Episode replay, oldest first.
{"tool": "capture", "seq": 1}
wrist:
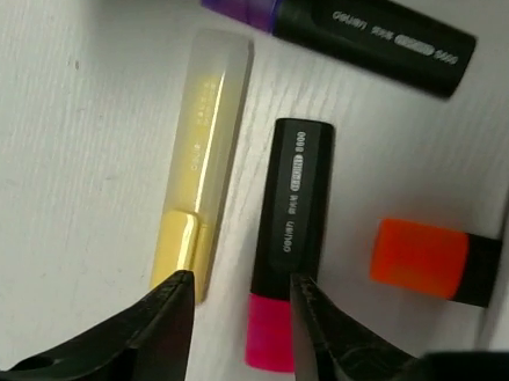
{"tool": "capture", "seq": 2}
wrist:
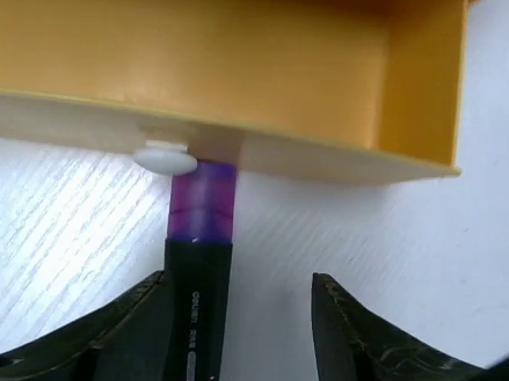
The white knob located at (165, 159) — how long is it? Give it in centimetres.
2.0

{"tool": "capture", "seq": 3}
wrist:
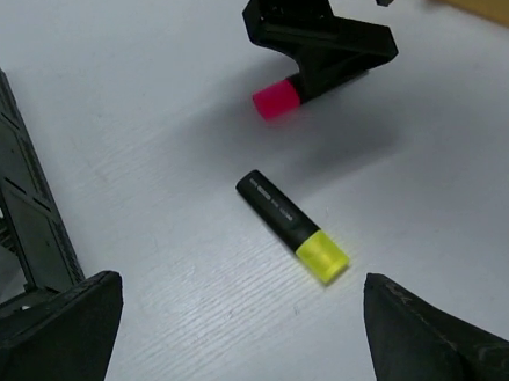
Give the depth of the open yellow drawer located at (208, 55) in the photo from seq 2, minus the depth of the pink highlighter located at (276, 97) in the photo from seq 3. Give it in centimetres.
-18.4

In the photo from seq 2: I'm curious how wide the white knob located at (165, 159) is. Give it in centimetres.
1.1

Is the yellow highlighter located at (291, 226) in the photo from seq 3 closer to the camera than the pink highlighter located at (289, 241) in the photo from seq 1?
No.

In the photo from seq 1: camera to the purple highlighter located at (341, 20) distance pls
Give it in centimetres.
16.7

